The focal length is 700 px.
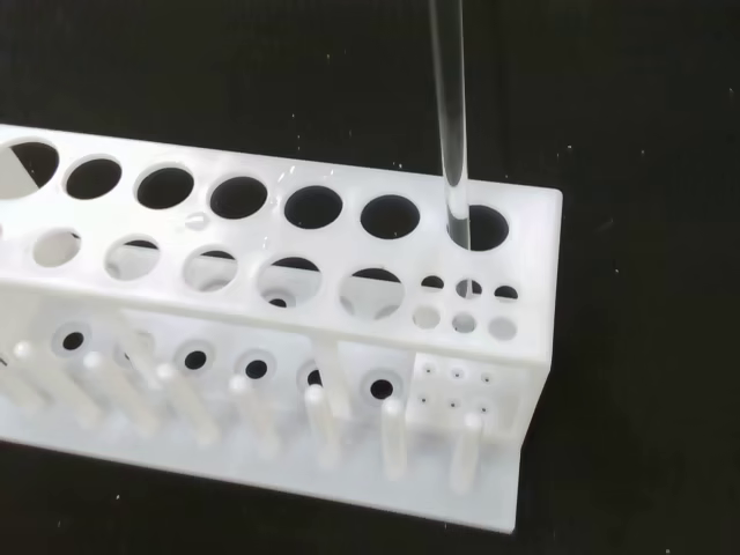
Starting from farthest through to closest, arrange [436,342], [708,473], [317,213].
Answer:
[317,213]
[708,473]
[436,342]

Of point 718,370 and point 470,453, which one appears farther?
point 718,370

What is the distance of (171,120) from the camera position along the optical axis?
406 mm

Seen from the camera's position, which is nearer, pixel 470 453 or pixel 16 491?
pixel 470 453

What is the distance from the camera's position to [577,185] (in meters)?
0.367

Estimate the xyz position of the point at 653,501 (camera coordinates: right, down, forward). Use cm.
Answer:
(11.1, 8.9, 28.3)

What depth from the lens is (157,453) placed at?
0.297 meters

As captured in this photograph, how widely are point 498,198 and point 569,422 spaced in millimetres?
108

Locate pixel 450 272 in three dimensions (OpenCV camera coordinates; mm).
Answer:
(26, -2, 238)

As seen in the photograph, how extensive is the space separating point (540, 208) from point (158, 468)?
0.617 feet

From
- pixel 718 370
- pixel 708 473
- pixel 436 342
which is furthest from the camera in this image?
pixel 718 370

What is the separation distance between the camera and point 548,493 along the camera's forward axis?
0.286m

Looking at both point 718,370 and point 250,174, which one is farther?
point 718,370

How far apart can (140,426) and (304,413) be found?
0.068 metres

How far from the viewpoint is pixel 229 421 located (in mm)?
301

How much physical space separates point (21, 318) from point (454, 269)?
0.666 feet

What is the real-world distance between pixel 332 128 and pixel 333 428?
0.643ft

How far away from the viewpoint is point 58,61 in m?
0.436

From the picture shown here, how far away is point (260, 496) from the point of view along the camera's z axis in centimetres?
29.0

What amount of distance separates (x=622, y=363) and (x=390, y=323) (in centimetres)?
13.7

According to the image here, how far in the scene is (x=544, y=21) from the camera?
17.12 inches

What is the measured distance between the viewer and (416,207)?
254mm

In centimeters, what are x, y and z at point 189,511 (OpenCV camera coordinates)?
(-7.5, 9.5, 28.9)
